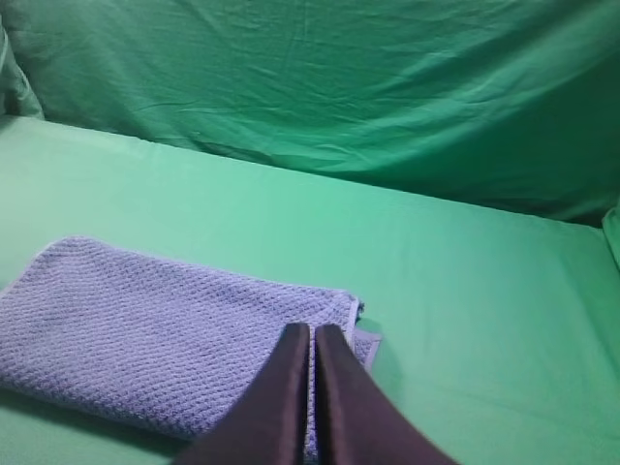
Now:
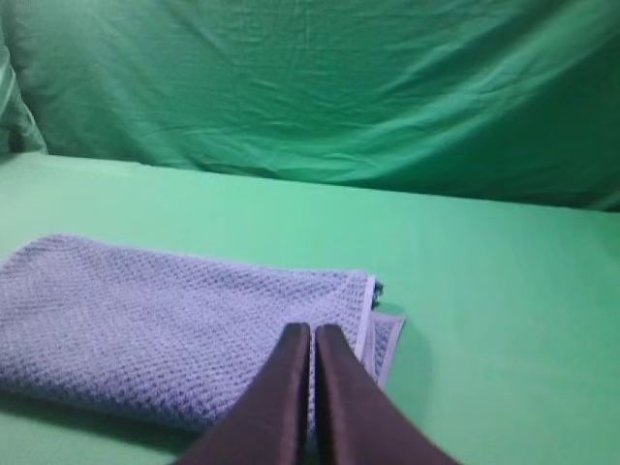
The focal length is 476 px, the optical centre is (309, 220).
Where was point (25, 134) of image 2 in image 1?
[21, 98]
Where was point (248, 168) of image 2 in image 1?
[244, 148]
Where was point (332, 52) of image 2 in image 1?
[330, 48]
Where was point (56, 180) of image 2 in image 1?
[57, 155]
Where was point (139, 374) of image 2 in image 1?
[156, 394]
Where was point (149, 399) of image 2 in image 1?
[166, 418]
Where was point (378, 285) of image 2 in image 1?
[360, 305]
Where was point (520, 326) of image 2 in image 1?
[478, 347]
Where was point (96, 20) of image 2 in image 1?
out of view
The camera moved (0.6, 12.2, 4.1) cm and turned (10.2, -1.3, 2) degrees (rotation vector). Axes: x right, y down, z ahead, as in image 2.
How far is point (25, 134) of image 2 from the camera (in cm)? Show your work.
In image 1: (21, 98)
Lens distortion: small
Corrected for the turn = (21, 98) rotated by (-10.2, 1.3, -2) degrees = (41, 196)
Shift in y = 196 - 134 = 62 px
Pixels from centre = 196 - 220 = -24 px
Depth = (focal length * move down - pixels from centre * move ahead) / shift = (476 * 12.2 - (-24) * 4.1) / 62 = (5807.2 - (-98.4)) / 62 = 5905.6 / 62 = 95.3 cm
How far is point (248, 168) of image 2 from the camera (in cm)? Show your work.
In image 1: (244, 148)
Lens distortion: small
Corrected for the turn = (244, 148) rotated by (-10.2, 1.3, -2) degrees = (255, 235)
Shift in y = 235 - 168 = 67 px
Pixels from centre = 235 - 220 = 15 px
Depth = (focal length * move down - pixels from centre * move ahead) / shift = (476 * 12.2 - 15 * 4.1) / 67 = (5807.2 - 61.5) / 67 = 5745.7 / 67 = 85.8 cm
